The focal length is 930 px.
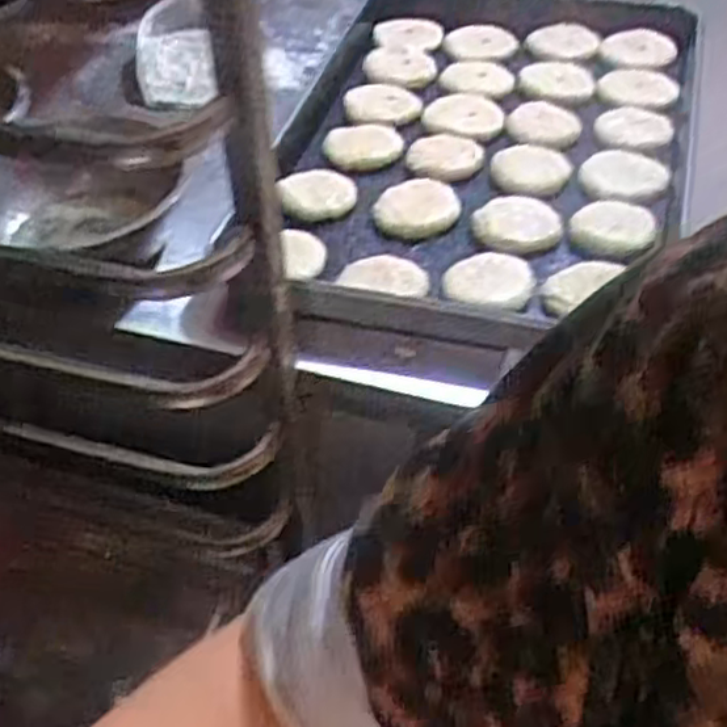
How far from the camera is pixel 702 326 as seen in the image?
0.236 meters

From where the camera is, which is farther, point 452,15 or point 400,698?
point 452,15

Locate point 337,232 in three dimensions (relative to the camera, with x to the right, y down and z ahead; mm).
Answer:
(-25, -125, 902)

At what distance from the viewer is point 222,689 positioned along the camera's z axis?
33.7 centimetres

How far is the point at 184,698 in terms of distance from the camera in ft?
1.117

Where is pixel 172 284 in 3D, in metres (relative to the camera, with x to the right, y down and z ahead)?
(-0.128, -0.053, 0.625)

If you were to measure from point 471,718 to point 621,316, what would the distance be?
0.127 metres

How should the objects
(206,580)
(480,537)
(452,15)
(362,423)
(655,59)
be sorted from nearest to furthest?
(480,537), (362,423), (206,580), (655,59), (452,15)

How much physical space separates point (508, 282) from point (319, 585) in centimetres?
55.9

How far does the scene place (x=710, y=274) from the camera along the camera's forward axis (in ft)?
0.801

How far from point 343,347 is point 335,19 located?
732 millimetres

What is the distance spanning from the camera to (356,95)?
3.510 feet

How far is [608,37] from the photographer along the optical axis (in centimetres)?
117.2

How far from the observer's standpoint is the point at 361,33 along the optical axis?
1.236 meters

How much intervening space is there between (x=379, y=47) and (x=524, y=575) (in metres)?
1.009

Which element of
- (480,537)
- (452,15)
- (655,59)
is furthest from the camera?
(452,15)

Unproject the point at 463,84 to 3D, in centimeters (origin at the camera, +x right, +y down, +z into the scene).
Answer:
(11.8, -32.9, 112.6)

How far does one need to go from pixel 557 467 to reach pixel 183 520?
2.282 ft

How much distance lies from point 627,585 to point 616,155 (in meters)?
0.816

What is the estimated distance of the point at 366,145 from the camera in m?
1.018

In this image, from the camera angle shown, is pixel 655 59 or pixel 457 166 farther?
pixel 655 59

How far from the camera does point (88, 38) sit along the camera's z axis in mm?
1265

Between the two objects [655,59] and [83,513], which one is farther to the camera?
[655,59]
